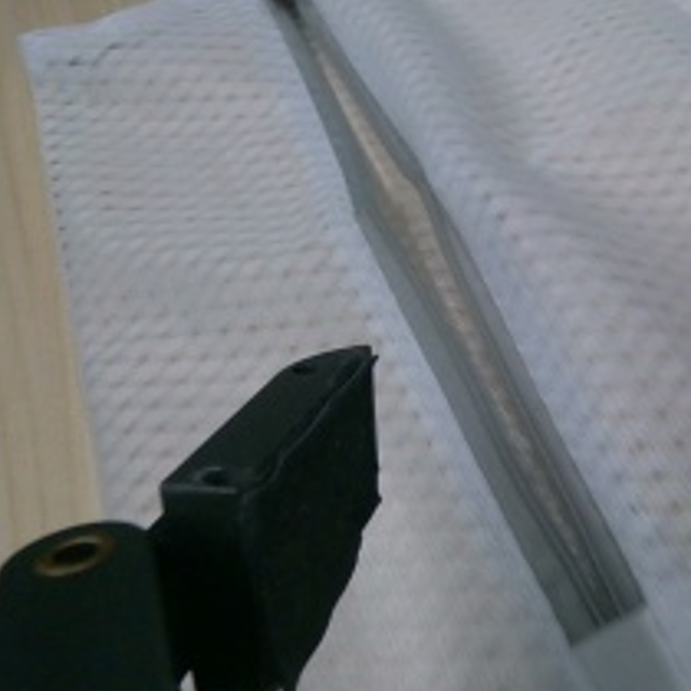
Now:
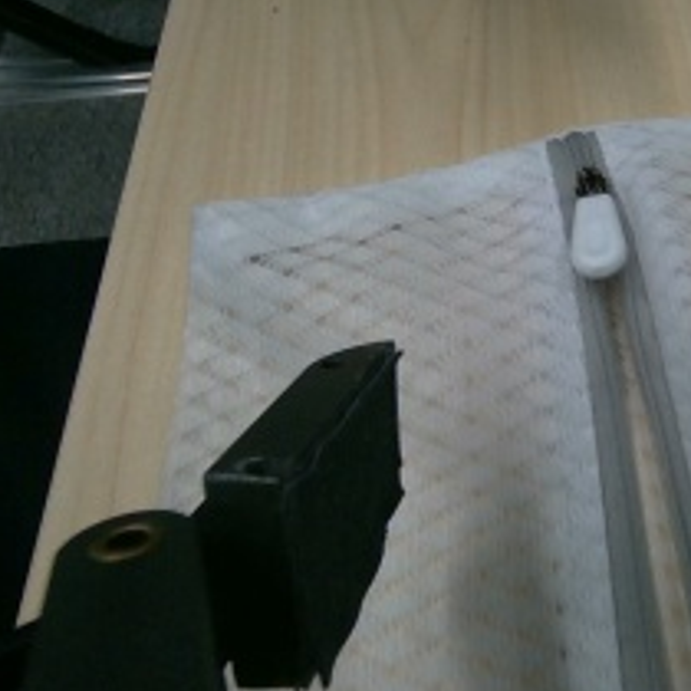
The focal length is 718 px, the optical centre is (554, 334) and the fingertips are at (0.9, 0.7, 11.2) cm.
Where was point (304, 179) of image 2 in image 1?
[85, 6]
